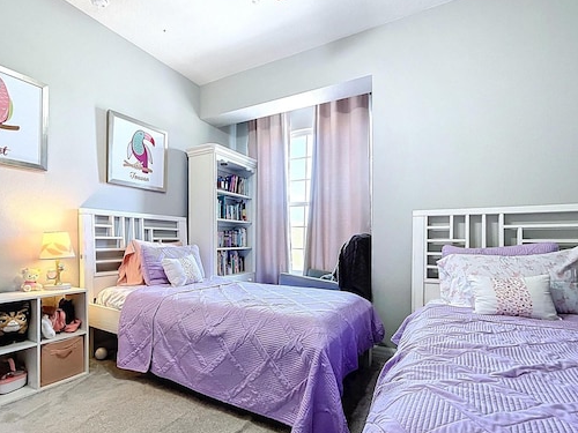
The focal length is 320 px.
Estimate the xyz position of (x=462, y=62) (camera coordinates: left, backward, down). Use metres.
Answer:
(-1.32, -2.59, -1.17)

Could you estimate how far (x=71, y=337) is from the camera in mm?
2102

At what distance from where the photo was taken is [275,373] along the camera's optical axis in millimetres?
1582

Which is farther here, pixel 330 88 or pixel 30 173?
pixel 330 88

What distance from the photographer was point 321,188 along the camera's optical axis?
3.65 metres

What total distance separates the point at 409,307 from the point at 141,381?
2110 mm

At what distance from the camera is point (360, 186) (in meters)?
3.42

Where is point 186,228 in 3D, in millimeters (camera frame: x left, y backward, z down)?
(1175, -3567, 142)

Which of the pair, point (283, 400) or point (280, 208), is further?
point (280, 208)

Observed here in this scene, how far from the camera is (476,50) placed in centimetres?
255

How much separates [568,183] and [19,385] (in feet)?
12.6

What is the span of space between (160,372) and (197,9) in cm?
278

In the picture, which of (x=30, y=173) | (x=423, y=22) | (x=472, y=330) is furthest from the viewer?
(x=423, y=22)

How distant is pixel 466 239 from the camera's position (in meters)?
2.41

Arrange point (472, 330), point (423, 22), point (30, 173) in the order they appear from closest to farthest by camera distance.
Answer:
point (472, 330) < point (30, 173) < point (423, 22)

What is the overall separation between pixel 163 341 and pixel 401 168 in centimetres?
226

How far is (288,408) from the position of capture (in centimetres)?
153

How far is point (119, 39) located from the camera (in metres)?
2.98

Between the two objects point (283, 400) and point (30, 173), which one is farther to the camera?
point (30, 173)

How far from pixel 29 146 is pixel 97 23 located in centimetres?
131

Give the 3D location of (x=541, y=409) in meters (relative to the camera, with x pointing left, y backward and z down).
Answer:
(-0.57, -0.72, 0.44)

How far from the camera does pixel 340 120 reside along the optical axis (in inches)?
141

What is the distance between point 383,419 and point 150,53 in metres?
3.70
